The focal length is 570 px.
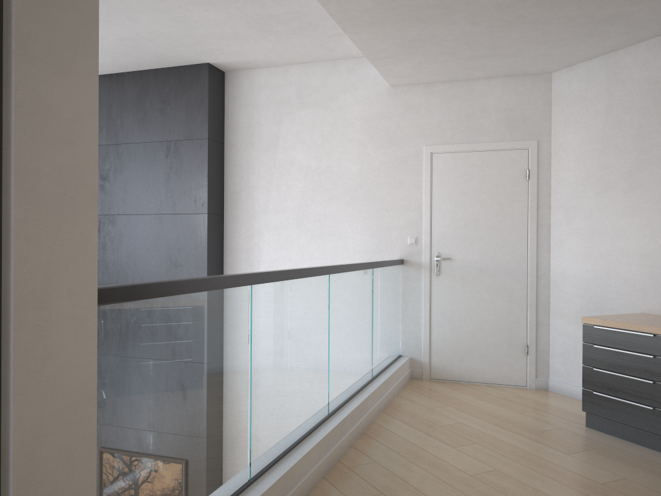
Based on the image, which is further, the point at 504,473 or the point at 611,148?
the point at 611,148

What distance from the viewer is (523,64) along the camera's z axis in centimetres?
464

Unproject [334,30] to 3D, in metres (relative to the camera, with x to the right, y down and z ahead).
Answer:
(0.03, -1.80, 4.74)

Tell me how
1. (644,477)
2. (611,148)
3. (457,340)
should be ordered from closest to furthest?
(644,477)
(611,148)
(457,340)

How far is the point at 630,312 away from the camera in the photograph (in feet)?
13.8

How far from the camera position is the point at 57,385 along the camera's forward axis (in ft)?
4.32

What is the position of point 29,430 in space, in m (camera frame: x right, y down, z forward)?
(-0.66, 0.40, 1.25)

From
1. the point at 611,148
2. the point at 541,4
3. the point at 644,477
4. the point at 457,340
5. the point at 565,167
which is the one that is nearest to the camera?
the point at 644,477

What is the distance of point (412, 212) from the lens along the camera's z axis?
5.26m

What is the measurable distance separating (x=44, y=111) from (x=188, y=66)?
15.4 feet

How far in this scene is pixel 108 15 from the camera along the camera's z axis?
14.6ft

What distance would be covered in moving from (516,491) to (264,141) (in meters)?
4.02

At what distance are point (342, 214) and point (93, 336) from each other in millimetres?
4152

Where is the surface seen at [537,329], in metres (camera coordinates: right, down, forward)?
(1.77, 0.70, 4.91)

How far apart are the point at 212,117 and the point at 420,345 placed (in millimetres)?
2989

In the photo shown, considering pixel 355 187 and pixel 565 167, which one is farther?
pixel 355 187

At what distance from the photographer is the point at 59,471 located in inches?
52.2

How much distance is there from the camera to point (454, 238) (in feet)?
16.8

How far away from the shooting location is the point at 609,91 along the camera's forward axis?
436 centimetres

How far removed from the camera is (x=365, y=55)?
4.46 m

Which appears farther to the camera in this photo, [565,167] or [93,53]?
[565,167]

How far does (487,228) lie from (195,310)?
3559mm

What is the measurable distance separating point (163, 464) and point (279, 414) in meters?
0.92
